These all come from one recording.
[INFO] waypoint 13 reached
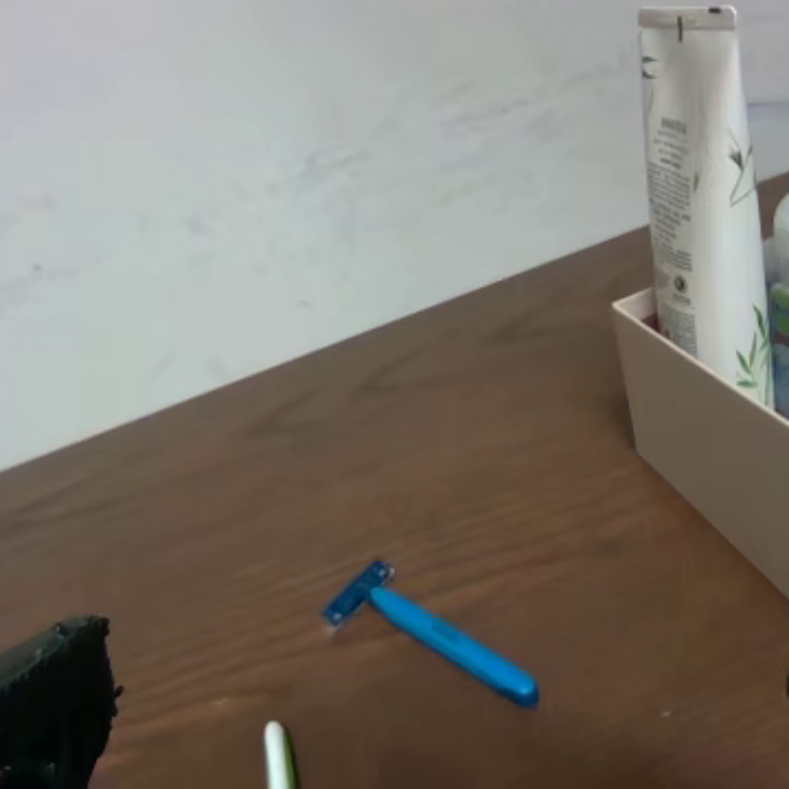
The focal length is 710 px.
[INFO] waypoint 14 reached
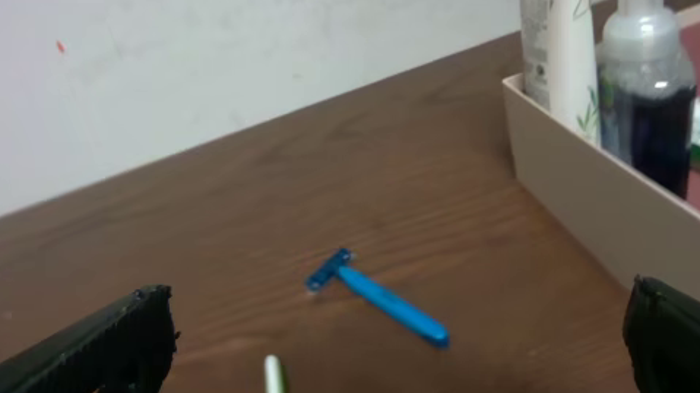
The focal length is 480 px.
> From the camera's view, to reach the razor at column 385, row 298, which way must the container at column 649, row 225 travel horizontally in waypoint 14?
Left.
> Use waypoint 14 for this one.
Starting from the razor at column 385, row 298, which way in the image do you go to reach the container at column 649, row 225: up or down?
Up.
